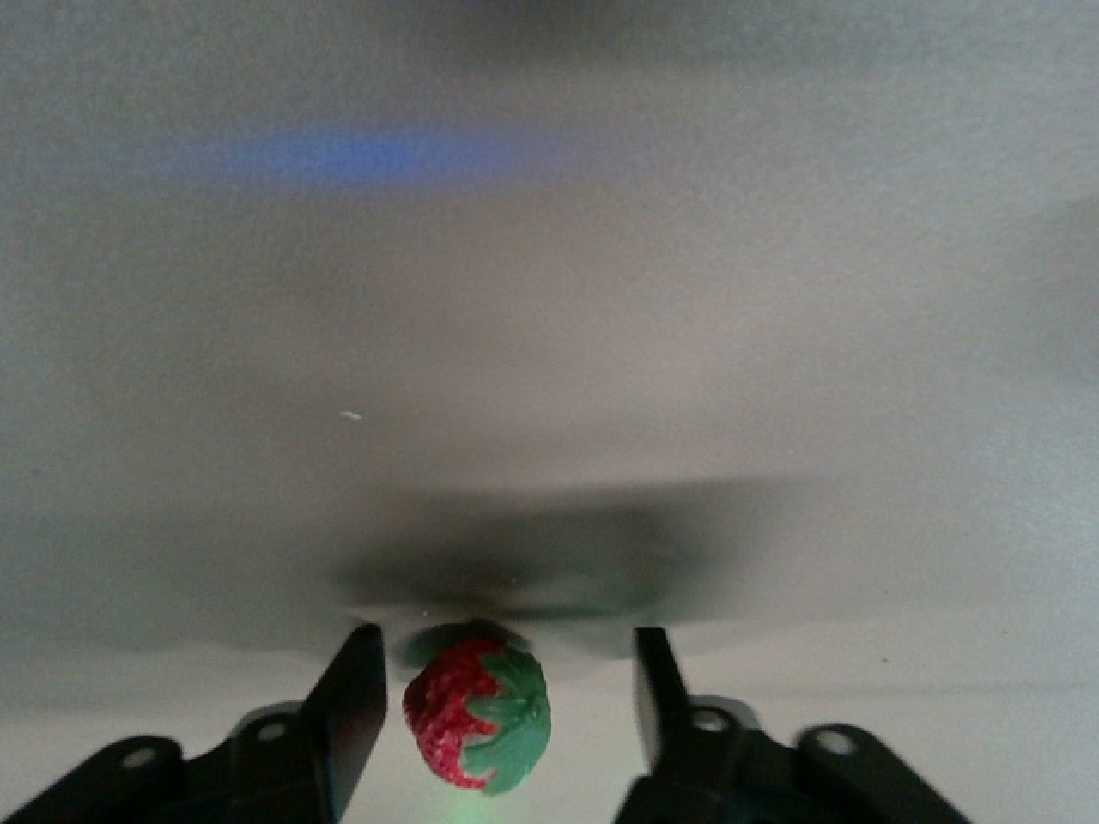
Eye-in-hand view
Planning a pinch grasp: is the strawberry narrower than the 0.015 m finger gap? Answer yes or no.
No
